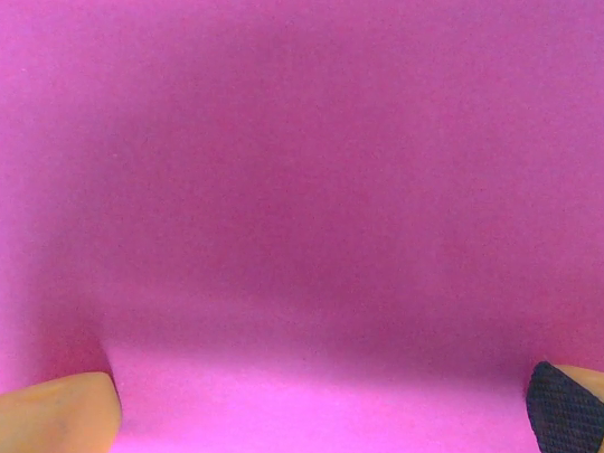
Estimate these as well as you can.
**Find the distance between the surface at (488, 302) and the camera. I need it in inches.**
3.5

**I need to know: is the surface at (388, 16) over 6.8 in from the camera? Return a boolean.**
False

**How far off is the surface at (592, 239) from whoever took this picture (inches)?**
3.4

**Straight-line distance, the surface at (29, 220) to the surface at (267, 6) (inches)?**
2.4

